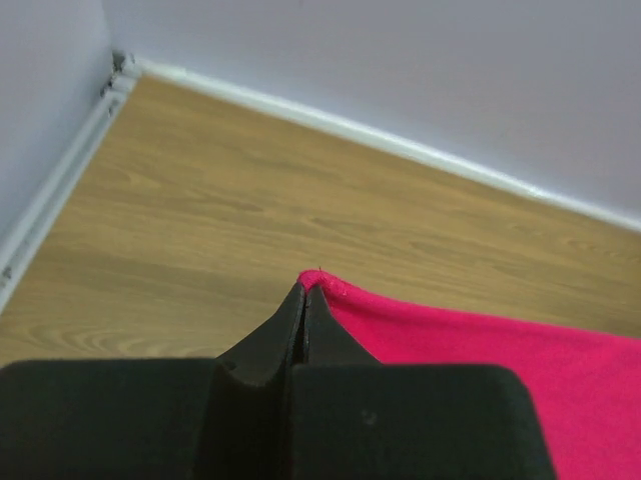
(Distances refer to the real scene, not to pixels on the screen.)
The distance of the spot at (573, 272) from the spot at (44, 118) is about 64.8cm.
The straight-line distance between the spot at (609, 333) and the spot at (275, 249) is 42.0cm.
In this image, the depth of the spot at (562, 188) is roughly 59.6cm.
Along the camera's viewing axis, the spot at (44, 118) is 38.5cm out.
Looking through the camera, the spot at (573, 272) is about 52.1cm away.
